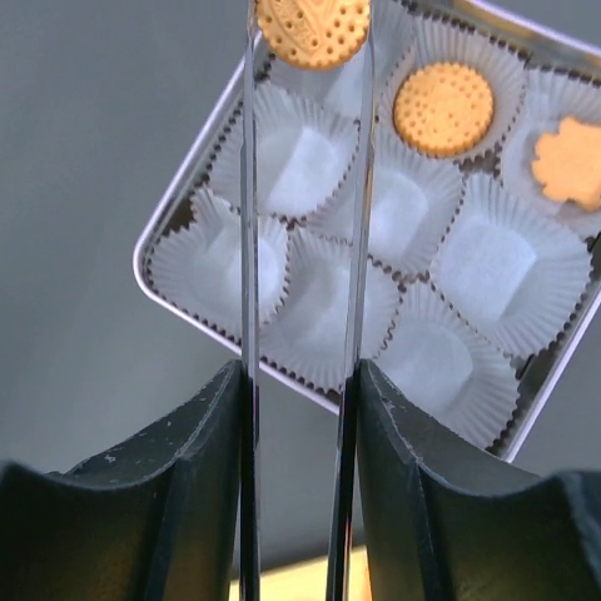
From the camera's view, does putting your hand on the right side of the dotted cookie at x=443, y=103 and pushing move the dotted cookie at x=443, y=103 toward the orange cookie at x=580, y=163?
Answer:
no
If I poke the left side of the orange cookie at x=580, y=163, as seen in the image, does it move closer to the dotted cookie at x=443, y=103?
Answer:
no
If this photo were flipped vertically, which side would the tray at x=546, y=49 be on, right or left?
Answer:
right
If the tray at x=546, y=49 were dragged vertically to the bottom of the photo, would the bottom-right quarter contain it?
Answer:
yes
